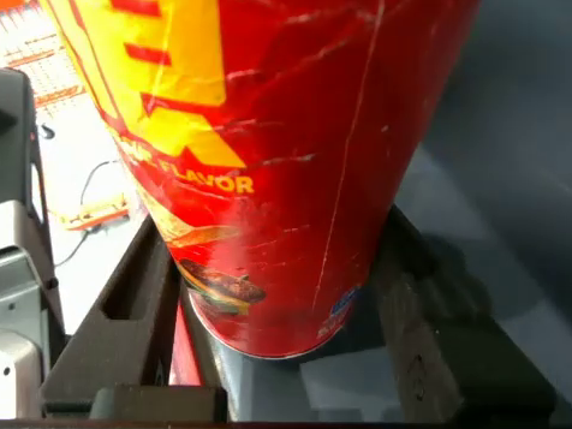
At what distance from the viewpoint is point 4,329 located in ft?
1.003

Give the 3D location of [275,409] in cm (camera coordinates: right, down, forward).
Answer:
(-0.4, 7.6, 15.4)

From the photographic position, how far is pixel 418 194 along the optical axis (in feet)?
0.685

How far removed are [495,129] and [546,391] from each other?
189mm

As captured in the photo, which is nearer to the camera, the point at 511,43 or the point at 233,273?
the point at 233,273

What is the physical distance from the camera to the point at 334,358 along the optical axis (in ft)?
0.540

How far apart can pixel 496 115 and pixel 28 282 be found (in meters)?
0.378

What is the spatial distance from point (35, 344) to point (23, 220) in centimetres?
11.1

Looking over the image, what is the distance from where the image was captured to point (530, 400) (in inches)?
2.91

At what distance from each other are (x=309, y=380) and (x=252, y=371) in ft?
0.076

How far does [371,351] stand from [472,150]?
4.95 inches

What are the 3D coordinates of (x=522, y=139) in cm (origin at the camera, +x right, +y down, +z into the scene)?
(12.8, -4.1, 22.7)

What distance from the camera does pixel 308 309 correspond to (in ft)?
0.339

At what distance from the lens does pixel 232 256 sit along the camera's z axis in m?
0.078

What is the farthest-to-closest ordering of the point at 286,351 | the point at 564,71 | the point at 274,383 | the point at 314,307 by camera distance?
the point at 564,71, the point at 274,383, the point at 286,351, the point at 314,307

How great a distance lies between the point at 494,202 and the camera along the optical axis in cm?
20.6

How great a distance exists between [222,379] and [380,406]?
0.206 feet

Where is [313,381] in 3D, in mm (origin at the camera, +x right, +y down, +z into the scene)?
(11, 67, 160)

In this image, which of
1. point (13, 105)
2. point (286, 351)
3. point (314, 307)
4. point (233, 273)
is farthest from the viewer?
point (13, 105)

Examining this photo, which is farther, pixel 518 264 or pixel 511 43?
pixel 511 43

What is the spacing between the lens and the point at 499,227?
7.80 inches

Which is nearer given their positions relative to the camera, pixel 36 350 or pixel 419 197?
pixel 419 197

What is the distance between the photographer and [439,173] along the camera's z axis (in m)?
0.215
